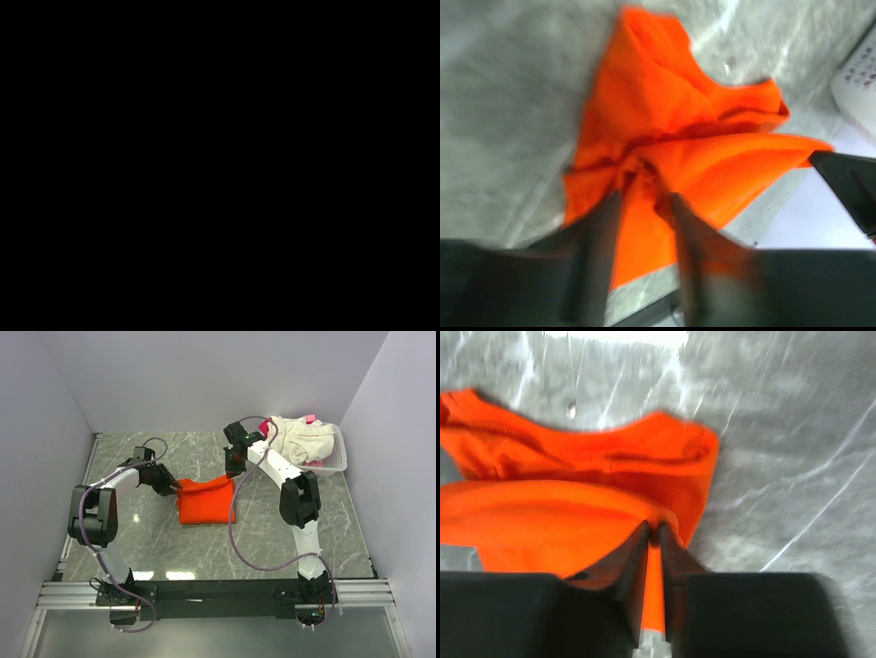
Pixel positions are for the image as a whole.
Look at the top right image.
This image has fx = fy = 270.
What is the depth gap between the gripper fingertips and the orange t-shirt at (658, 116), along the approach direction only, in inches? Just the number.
1.8
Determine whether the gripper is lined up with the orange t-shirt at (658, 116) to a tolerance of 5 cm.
yes
